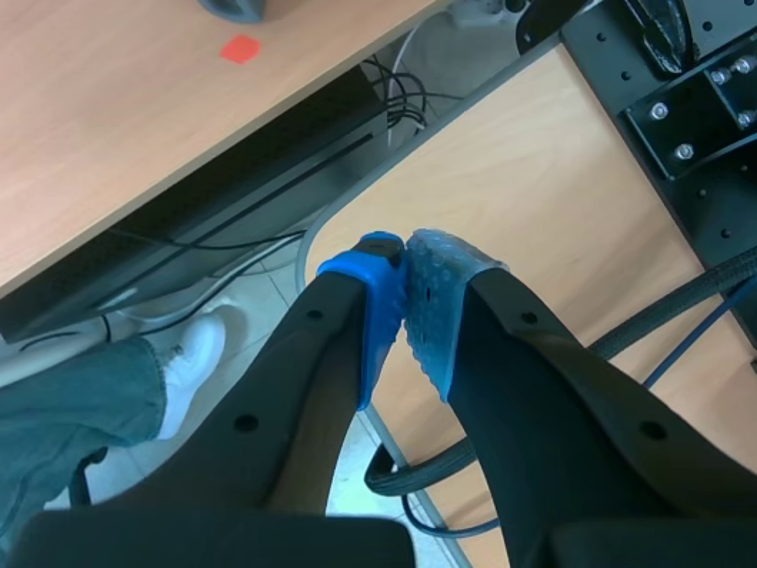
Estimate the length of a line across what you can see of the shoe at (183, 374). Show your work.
Actual size ≈ 7.6 cm
Opposite edges: (165, 364), (200, 384)
Apparent size = √((200 − 165)² + (384 − 364)²) = 40 px
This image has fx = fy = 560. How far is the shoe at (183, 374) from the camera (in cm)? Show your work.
Distance from the camera = focal length × actual size / apparent size = 560 × 7.6 / 40 = 106.4 cm
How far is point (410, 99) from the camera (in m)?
1.042
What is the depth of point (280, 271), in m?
1.142
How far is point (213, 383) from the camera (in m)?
1.160
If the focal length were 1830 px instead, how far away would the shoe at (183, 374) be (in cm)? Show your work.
Distance from the camera = focal length × actual size / apparent size = 1830 × 7.6 / 40 = 347.7 cm
